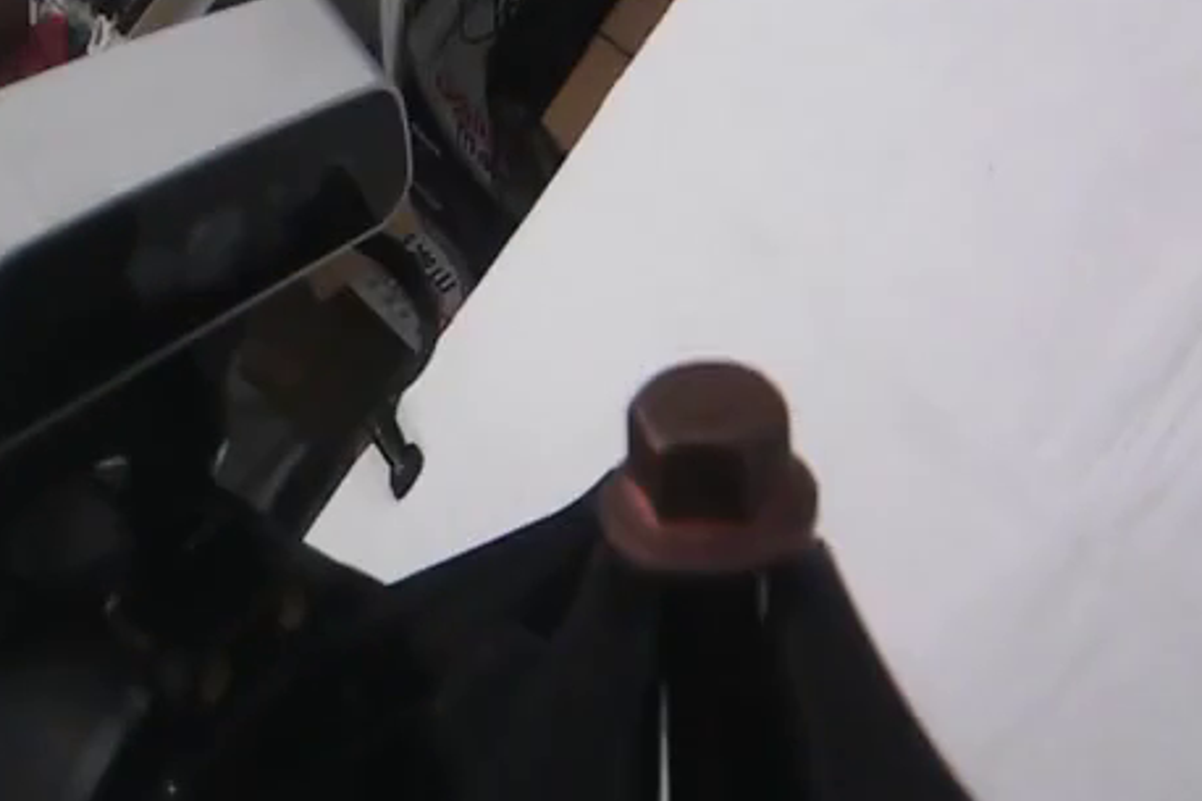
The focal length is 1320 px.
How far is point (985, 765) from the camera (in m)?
0.376
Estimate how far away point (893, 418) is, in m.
0.469
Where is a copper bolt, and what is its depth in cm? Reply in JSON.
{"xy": [709, 492], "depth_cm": 10.2}
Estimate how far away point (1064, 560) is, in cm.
39.9
